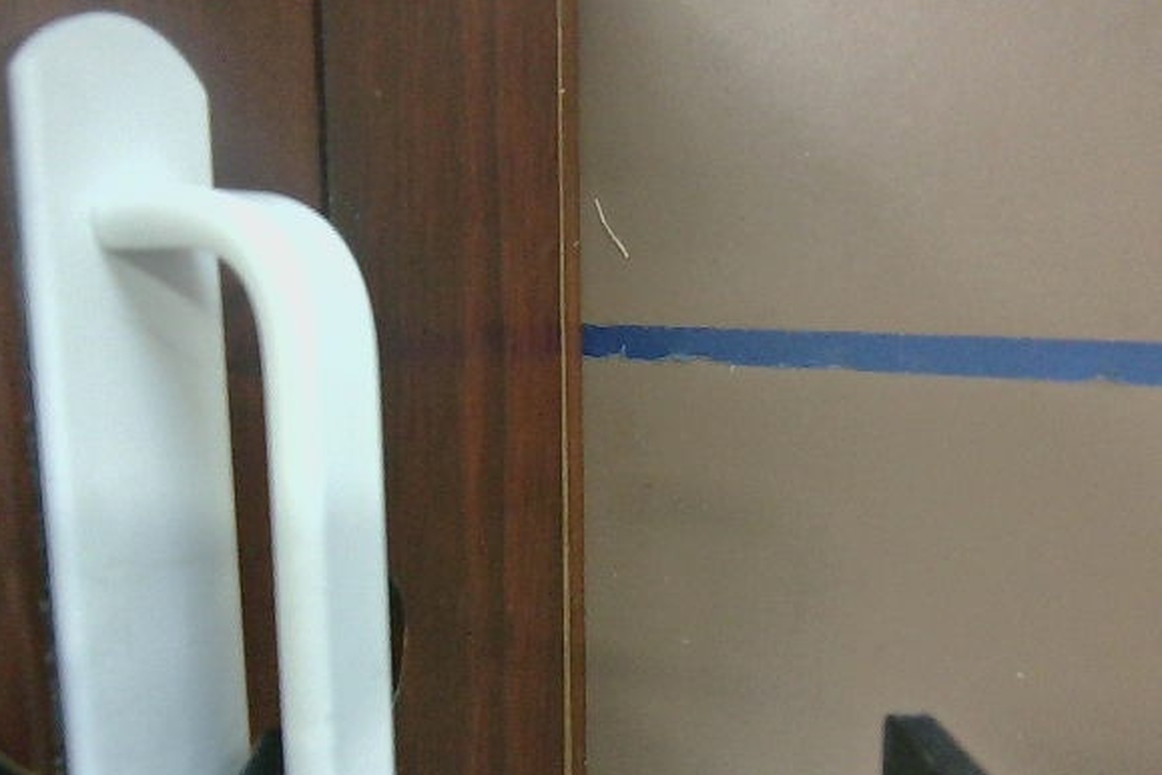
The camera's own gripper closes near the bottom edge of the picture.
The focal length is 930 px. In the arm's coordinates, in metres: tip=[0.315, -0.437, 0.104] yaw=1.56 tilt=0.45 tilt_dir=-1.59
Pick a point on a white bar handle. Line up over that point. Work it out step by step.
White bar handle: at (294, 264)
Going straight down, the gripper lands at: (736, 582)
Gap right in the picture ≈ -0.004 m
Gap up in the picture ≈ 0.078 m
Picture right, in the arm's axes = (cos(yaw), sin(yaw)) = (cos(1.56), sin(1.56)) = (0.011, 1.000)
Picture up, in the arm's axes = (-sin(yaw), cos(yaw)) = (-1.000, 0.011)
Move = gap right * picture right + gap up * picture up = -0.004 * (0.011, 1.000) + 0.078 * (-1.000, 0.011) = (-0.078, -0.003) m
New position = tip + move = (0.315, -0.437) + (-0.078, -0.003) = (0.237, -0.440) m
Length of the move = sqrt((-0.078)^2 + (-0.003)^2) = 0.078 m
Already lined up (within 0.02 m)? 0.078 >= 0.02, so no
